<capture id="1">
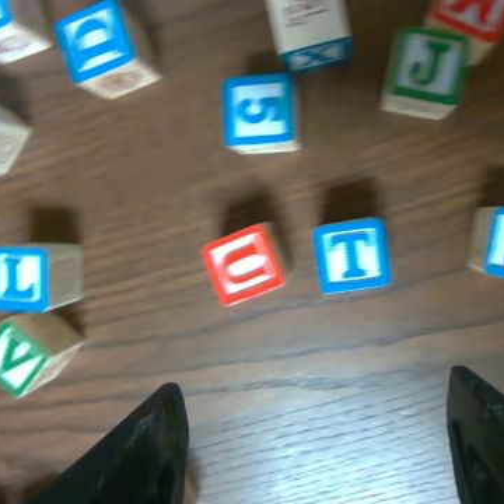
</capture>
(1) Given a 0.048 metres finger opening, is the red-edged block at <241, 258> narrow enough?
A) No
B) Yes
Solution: B
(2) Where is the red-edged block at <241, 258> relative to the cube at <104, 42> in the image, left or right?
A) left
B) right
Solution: B
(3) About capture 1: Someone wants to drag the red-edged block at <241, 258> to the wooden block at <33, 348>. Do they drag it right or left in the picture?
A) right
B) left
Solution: B
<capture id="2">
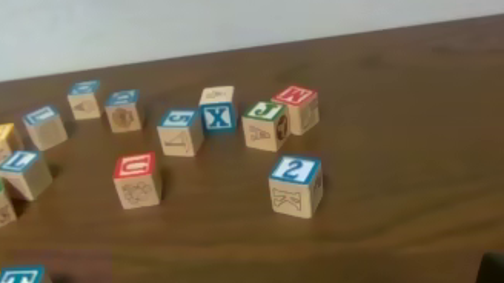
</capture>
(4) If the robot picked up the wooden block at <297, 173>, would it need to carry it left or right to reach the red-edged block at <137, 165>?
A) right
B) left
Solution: B
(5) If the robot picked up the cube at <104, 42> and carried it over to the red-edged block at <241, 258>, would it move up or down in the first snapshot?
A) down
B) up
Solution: A
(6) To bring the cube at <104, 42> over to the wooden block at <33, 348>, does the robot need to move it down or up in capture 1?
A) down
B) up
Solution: A
